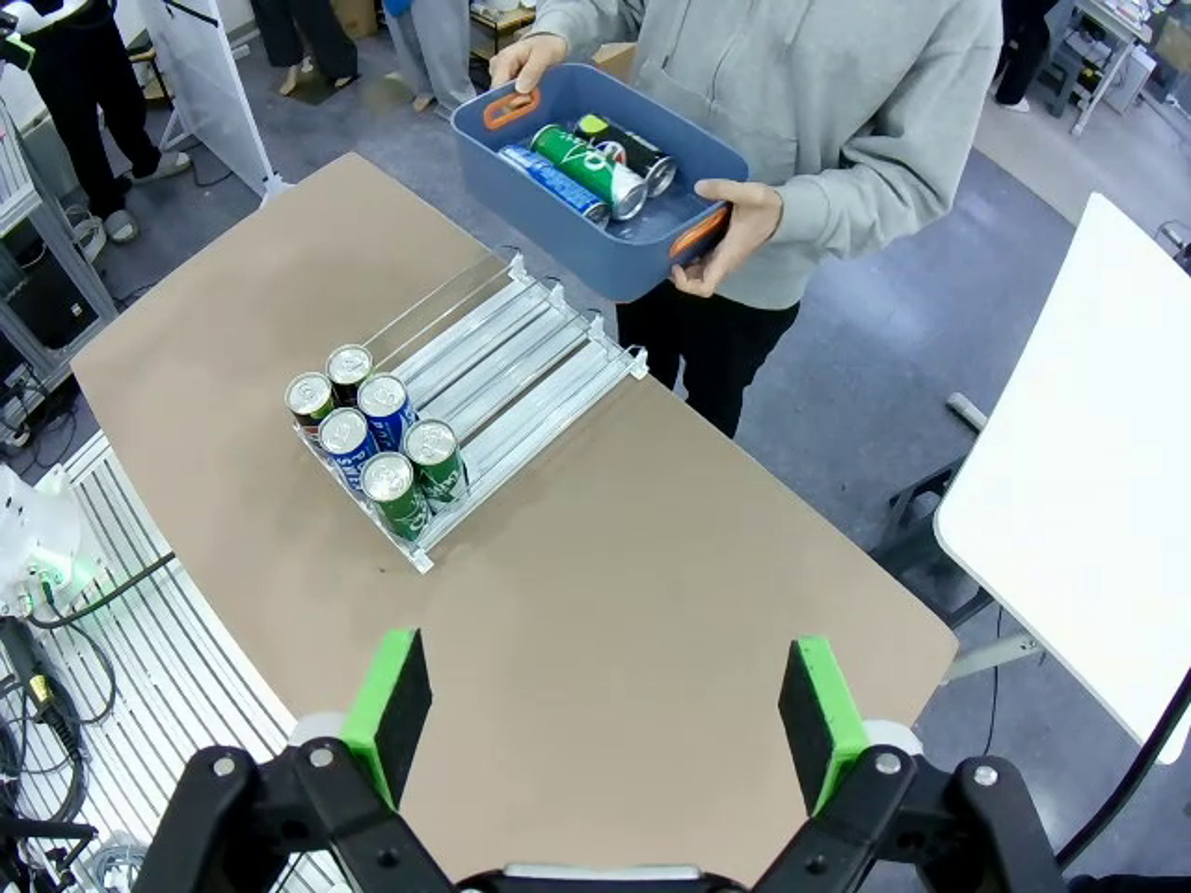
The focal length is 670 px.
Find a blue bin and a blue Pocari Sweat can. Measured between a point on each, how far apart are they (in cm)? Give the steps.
Blue bin: at (622, 259), depth: about 58.7 cm
Blue Pocari Sweat can: at (386, 408), depth: about 64.9 cm
Gap in the image plane: about 26.7 cm
Depth gap = 64.9 - 58.7 = 6.2 cm
Distance = sqrt(gap in the image plane^2 + depth gap^2) = sqrt(26.7^2 + 6.2^2) = 27.4 cm
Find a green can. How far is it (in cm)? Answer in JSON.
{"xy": [626, 190], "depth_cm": 63.1}
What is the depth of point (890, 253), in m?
2.194
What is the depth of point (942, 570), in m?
1.653
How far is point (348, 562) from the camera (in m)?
0.722
